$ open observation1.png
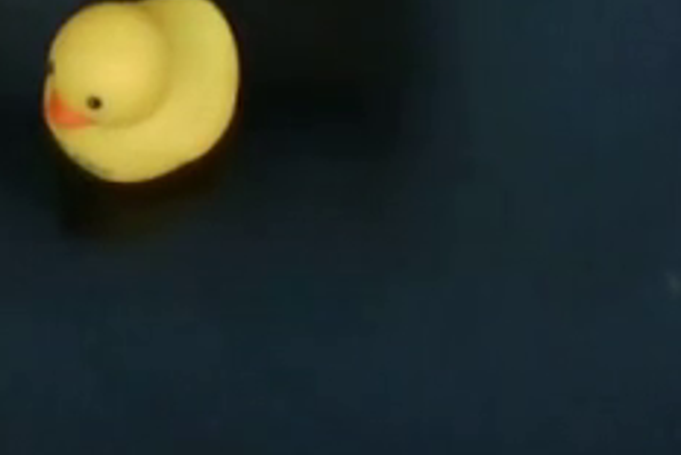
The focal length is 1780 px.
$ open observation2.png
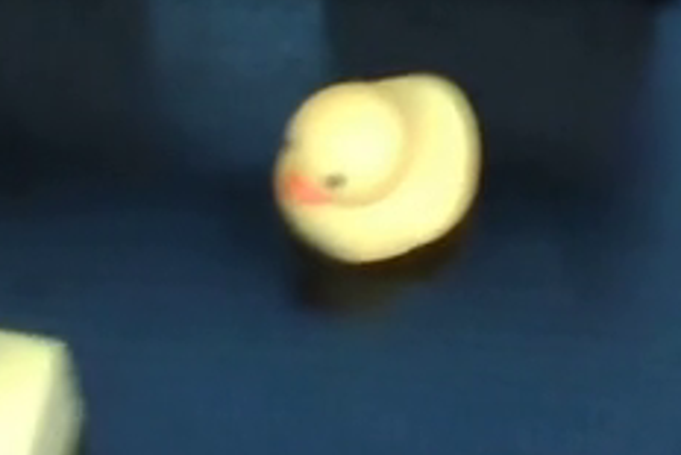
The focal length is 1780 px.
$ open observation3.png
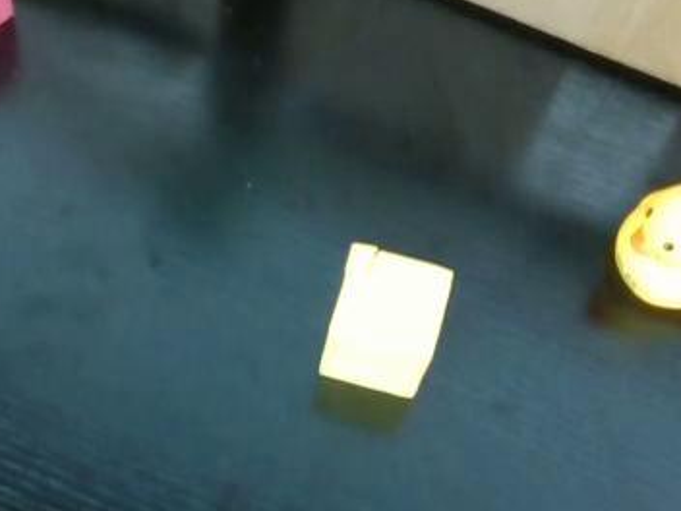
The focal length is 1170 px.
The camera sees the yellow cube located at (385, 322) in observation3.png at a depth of 388 millimeters.
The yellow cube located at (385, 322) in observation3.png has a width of 35 millimeters.
